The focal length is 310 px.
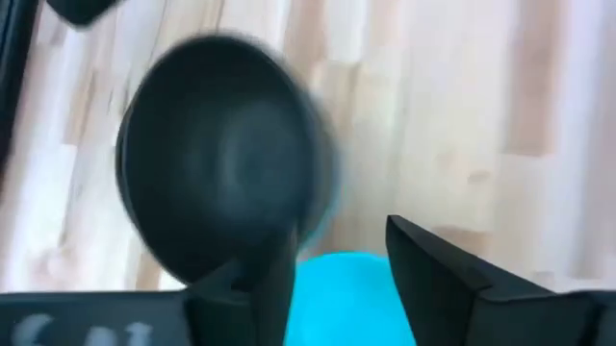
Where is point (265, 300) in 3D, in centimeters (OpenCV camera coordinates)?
(-1.0, 2.6, 6.4)

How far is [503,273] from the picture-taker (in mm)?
65

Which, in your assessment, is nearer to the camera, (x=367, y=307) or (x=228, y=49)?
(x=228, y=49)

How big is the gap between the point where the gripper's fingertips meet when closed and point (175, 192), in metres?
0.159

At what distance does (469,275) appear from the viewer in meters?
0.064

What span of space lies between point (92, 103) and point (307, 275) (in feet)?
1.029

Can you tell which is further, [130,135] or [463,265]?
[130,135]

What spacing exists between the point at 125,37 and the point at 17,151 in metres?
0.189

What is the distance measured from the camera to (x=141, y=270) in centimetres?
32.6

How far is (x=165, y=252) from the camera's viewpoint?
200 millimetres

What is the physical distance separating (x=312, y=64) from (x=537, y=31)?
0.202 meters

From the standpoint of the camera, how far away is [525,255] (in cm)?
26.0

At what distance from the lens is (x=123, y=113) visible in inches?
13.49

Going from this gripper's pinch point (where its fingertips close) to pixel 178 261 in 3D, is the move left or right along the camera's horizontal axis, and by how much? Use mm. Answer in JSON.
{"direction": "left", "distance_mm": 95}

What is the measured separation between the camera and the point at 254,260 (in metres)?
0.072

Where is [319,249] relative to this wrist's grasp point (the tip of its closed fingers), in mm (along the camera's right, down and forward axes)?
(-3, 50, 183)

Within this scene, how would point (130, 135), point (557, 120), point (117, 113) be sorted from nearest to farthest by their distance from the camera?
point (130, 135), point (557, 120), point (117, 113)

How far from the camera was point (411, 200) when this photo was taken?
280 mm

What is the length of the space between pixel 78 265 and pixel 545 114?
0.488 metres

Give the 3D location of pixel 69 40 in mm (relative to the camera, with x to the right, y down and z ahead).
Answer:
(-284, -160, 363)

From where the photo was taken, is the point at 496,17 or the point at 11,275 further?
the point at 11,275

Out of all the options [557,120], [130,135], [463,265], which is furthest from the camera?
[557,120]

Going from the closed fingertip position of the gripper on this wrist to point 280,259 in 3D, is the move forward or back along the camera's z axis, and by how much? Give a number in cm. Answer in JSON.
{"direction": "back", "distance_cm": 3.3}

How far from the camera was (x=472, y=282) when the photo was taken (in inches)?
2.42

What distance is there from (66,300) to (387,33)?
317 millimetres

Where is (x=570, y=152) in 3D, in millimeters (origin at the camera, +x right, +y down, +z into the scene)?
(219, -20, 260)

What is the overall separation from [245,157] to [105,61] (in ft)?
0.787
